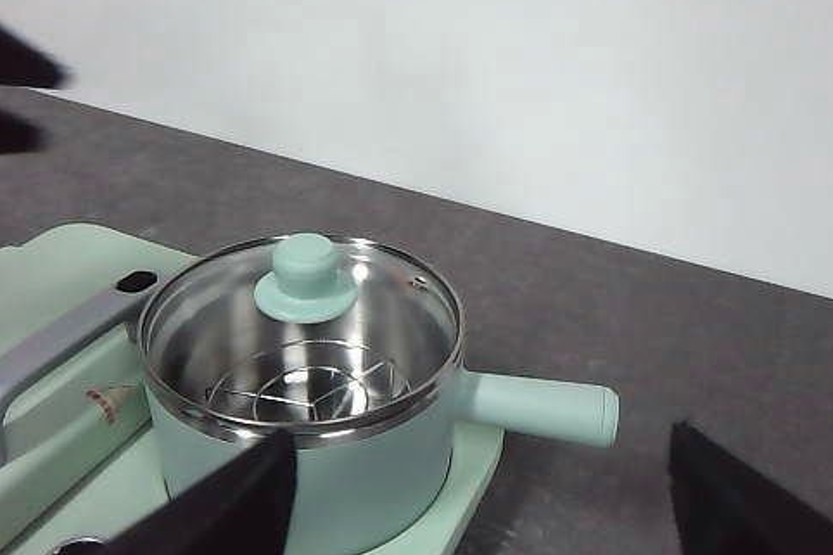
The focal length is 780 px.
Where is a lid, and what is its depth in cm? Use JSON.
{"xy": [279, 355], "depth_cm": 43.5}
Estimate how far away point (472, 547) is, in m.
0.460
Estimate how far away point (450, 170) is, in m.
0.821
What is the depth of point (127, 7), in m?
0.875
